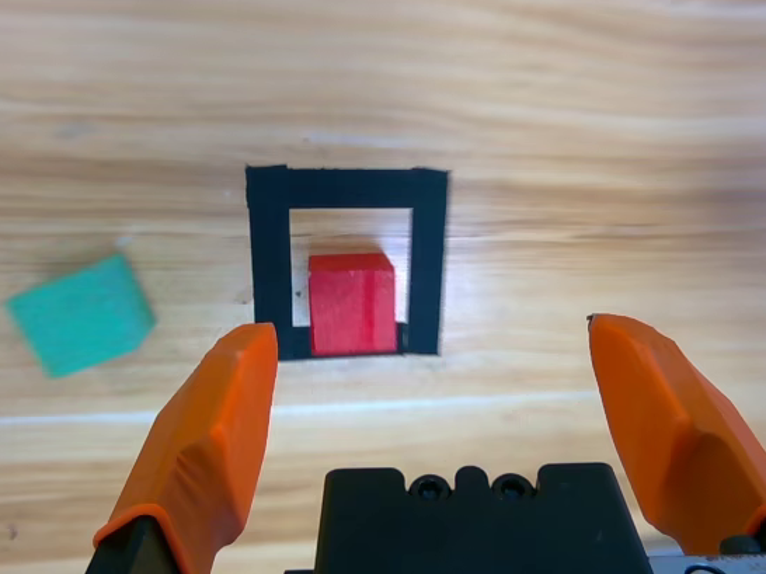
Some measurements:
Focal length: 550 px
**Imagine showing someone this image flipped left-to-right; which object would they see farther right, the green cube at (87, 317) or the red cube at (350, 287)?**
the green cube

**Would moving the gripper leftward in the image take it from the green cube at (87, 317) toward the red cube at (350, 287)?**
no

